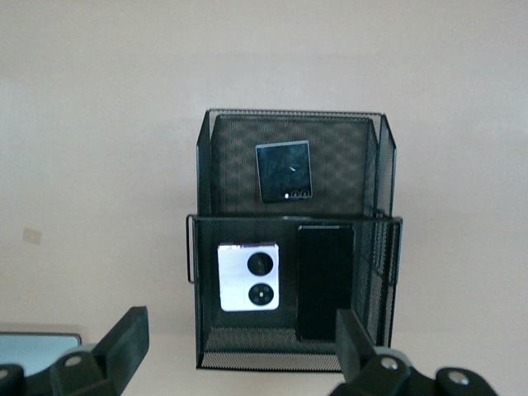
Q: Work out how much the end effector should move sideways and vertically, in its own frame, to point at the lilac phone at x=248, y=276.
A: 0.9 centimetres left, 6.2 centimetres down
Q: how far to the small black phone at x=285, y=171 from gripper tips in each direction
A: 3.9 centimetres right, 6.6 centimetres up, 28.2 centimetres forward
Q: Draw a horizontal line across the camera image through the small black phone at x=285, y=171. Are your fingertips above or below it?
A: Below
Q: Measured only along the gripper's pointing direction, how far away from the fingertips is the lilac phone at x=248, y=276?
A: About 22.5 centimetres
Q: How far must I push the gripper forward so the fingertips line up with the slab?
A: About 24.0 centimetres
